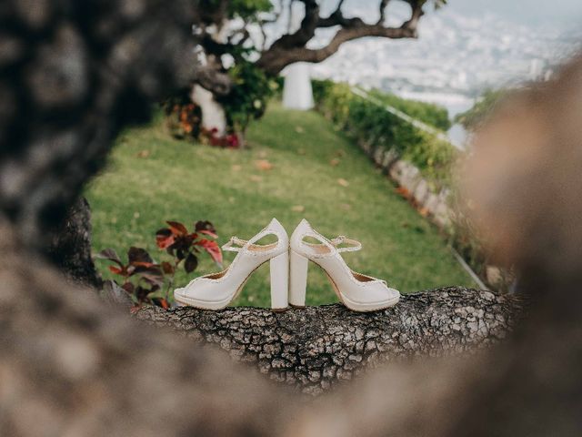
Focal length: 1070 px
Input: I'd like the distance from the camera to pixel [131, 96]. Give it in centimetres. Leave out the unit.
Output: 85.4
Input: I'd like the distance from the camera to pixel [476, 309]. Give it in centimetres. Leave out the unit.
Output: 192.8
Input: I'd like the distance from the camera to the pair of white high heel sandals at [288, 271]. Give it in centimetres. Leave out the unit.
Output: 197.1
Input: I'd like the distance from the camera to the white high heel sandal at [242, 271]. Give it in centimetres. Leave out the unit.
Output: 194.2
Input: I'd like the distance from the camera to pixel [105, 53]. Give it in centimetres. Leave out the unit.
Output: 84.8
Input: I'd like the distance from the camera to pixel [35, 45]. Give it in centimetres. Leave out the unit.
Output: 84.2
